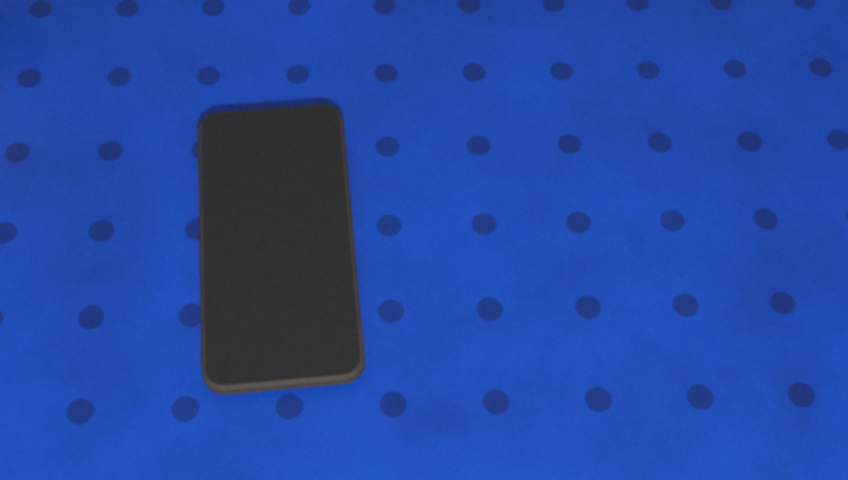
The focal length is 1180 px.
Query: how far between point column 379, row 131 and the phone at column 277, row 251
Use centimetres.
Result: 8.6
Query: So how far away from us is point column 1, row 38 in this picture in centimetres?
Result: 60.4
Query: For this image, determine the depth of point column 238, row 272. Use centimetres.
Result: 53.1
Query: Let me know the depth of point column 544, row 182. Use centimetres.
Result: 56.8
